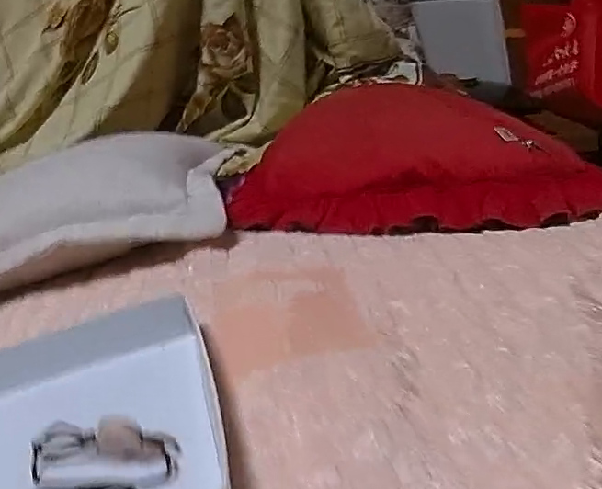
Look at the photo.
Point [592, 288] is how far from the camera (millimetres)? A rough figure will do. Spell it out. Answer: three hundred sixty-three millimetres
Can you tell how far point [573, 139] is from the camera (millimetres)? A rough figure will do. Spell it out. Answer: one thousand sixty-one millimetres
Checking: how far is point [78, 164] from my camera right now (millimetres)? A rough figure will do. Spell it out. Answer: five hundred seventy-nine millimetres
What's the distance to point [139, 94] from the camera position (millimetres)? A rough figure will do. Spell it out. Answer: nine hundred seventy millimetres
For this image, determine the depth of point [35, 108]. [millimetres] A rough figure will do. Spell it out. Answer: one thousand twenty-two millimetres
Estimate how far from the lens point [506, 297] is. [millimetres] A rough figure will do. Spell it out. Answer: three hundred sixty-eight millimetres
Tell me the distance between the camera and point [104, 198]. [millimetres] A rough figure will do. Spell it out. Answer: five hundred twenty-one millimetres
